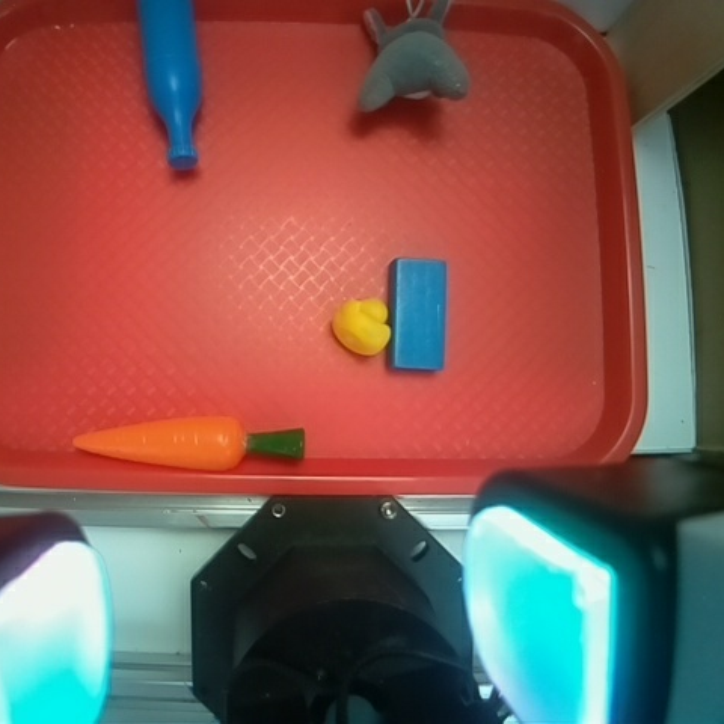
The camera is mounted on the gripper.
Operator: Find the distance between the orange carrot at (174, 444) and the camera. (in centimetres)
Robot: 25.6cm
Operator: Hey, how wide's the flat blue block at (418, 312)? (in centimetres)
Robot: 3.2cm
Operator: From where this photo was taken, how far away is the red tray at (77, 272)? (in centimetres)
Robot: 28.2cm
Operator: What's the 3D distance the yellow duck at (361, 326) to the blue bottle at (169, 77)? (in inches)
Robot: 6.7in
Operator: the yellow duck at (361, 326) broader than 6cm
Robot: No
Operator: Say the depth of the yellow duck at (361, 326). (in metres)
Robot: 0.262m
